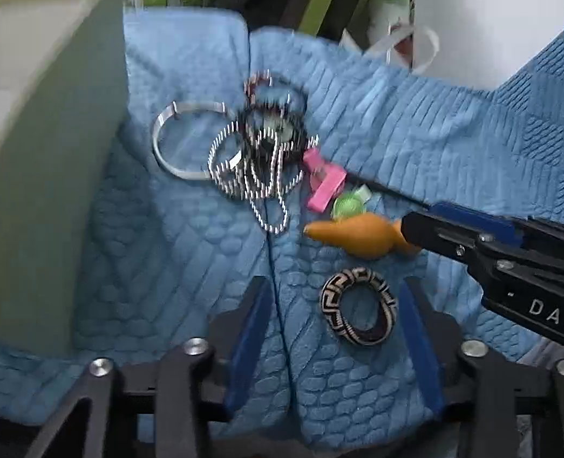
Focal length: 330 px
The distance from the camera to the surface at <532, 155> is 33.9 cm.
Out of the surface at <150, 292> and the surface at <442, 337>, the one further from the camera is the surface at <150, 292>.
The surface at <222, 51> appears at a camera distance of 26.4 cm.
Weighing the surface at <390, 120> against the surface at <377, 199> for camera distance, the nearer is the surface at <377, 199>.
